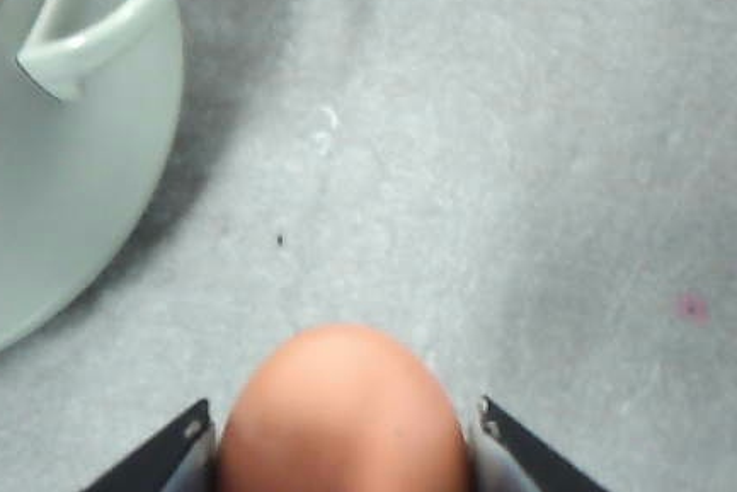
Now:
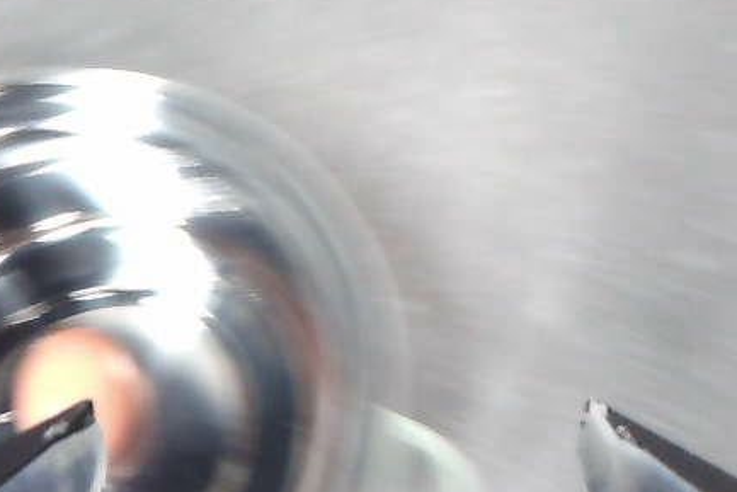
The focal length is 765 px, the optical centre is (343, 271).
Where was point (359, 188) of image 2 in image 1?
out of view
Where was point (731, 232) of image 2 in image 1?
out of view
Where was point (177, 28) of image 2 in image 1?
out of view
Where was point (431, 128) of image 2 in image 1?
out of view
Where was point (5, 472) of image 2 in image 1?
on the gripper
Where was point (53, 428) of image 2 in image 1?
on the gripper
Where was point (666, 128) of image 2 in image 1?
out of view
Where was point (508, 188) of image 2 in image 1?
out of view
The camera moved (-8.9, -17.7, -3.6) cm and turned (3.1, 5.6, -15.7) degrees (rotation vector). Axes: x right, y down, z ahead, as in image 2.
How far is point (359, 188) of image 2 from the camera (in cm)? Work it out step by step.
Same point in image 1: out of view, so can't triangulate
Estimated depth ≈ 42.1 cm
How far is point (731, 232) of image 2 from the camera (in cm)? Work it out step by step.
Same point in image 1: out of view, so can't triangulate
Estimated depth ≈ 41.9 cm
